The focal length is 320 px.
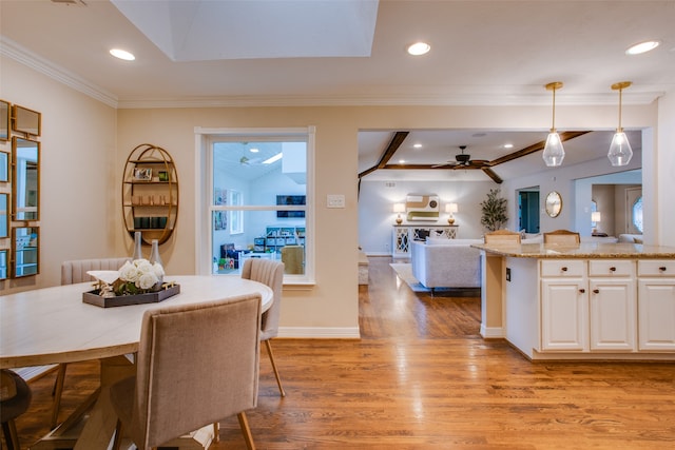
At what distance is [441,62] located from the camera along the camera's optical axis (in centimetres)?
244

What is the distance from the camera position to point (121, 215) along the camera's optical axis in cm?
313

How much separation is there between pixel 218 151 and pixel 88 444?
8.49 feet

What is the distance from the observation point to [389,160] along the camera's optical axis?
7.91 m

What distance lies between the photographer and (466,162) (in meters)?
6.86

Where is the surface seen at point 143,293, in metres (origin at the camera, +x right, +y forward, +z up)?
(-0.94, 1.54, -0.33)

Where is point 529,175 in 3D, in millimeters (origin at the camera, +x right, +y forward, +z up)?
(5016, 8242, 1292)

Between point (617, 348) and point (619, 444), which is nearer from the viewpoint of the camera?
point (619, 444)

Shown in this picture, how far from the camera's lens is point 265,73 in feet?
8.45

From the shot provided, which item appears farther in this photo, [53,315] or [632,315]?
[632,315]

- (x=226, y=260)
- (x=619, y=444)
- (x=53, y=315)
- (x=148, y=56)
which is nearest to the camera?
(x=53, y=315)

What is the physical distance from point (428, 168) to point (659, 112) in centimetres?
578

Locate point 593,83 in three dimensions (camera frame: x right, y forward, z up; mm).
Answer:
(2235, 2764, 1235)

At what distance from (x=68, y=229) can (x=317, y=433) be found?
2534 mm

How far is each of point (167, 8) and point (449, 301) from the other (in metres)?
4.44

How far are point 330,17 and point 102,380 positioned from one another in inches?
103

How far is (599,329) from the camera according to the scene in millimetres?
2492

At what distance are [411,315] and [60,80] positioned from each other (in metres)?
4.05

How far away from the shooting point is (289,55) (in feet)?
7.47

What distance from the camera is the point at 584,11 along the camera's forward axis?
1833 millimetres

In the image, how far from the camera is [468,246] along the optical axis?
474cm

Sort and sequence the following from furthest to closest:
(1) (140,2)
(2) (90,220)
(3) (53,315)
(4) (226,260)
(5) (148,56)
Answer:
1. (4) (226,260)
2. (2) (90,220)
3. (5) (148,56)
4. (1) (140,2)
5. (3) (53,315)

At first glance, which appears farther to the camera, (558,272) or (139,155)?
(139,155)
